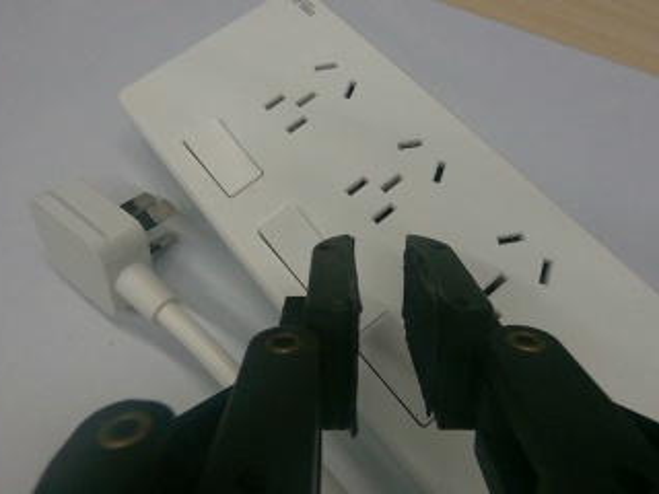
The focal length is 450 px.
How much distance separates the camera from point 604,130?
172 millimetres

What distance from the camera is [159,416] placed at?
0.190ft

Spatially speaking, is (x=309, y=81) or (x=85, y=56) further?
(x=85, y=56)

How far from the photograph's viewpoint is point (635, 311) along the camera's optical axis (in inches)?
4.78

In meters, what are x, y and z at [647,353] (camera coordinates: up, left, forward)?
(-0.028, -0.085, 0.117)

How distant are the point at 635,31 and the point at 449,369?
0.22 metres

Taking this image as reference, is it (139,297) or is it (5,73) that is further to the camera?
(5,73)

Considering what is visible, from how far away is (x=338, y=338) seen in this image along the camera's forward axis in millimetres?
74

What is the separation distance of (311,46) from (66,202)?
0.322ft

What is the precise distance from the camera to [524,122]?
175 mm

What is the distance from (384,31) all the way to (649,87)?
112 mm

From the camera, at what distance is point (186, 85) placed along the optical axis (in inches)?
6.32

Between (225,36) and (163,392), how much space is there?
0.13m

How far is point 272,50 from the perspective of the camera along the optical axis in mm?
164

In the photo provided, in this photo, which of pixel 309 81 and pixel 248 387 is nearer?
pixel 248 387

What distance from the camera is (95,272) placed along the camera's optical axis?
0.13m

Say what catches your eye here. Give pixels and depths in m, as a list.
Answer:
- white power strip (419, 173): 0.142 m

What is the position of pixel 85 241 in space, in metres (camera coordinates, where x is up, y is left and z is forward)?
(0.001, 0.068, 0.127)
